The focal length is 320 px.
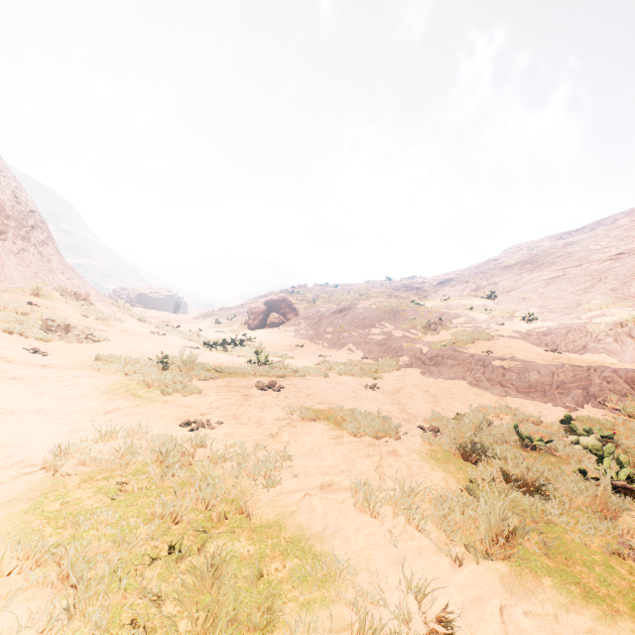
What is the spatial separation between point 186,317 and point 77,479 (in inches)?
1493

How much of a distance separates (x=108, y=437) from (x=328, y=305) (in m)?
21.6

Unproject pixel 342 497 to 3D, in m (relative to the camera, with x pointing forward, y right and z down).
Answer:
(2.63, 0.21, 1.49)

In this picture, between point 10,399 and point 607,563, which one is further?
point 10,399

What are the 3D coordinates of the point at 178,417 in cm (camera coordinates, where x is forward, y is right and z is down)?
(394, -173, 124)

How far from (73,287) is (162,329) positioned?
3720mm

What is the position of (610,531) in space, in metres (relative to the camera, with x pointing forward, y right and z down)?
(2.77, 2.56, 1.87)

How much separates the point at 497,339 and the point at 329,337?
818 centimetres

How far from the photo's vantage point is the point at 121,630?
130cm

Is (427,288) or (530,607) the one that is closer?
(530,607)

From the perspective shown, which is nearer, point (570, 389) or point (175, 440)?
point (175, 440)

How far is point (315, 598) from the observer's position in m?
1.61

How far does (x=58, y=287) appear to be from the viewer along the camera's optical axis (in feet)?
37.2

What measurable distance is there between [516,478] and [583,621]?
1.65m

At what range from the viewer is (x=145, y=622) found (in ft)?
4.41

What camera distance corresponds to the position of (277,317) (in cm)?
2202

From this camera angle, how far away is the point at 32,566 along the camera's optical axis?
4.94ft

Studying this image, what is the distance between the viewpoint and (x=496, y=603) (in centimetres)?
176

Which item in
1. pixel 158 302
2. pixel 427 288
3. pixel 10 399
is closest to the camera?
pixel 10 399

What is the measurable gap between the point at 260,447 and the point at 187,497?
115 centimetres

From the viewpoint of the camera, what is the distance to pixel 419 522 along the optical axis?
7.80 feet

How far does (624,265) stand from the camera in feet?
50.9

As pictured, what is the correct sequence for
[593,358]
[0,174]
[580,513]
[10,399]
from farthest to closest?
[0,174] → [593,358] → [10,399] → [580,513]
